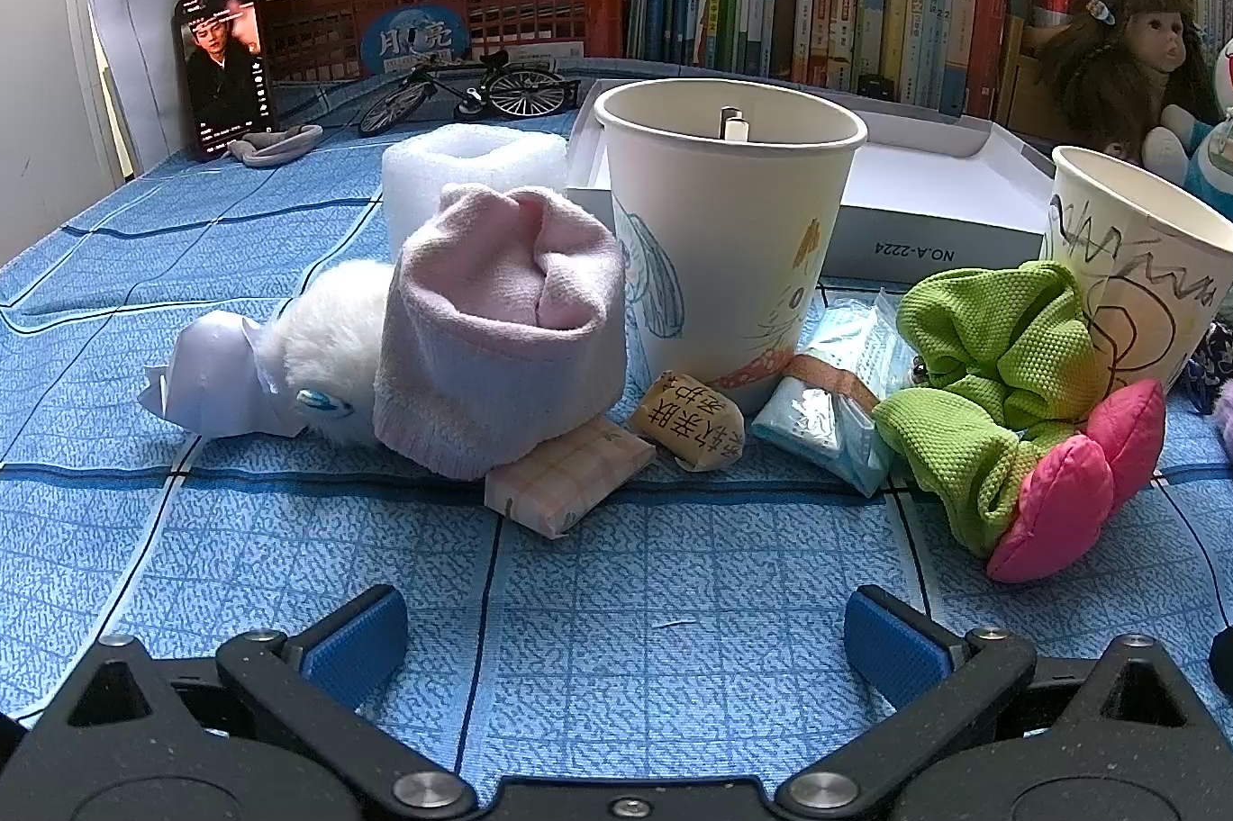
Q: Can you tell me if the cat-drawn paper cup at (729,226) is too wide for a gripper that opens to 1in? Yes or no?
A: Yes.
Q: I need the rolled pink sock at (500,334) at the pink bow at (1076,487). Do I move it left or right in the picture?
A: Right.
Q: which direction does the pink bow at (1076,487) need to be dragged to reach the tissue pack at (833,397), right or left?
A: Left.
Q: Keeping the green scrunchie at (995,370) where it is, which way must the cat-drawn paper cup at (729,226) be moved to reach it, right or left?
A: Right.
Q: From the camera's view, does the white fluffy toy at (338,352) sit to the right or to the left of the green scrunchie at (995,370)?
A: Left.
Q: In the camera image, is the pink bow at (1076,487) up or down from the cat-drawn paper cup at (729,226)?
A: Down.
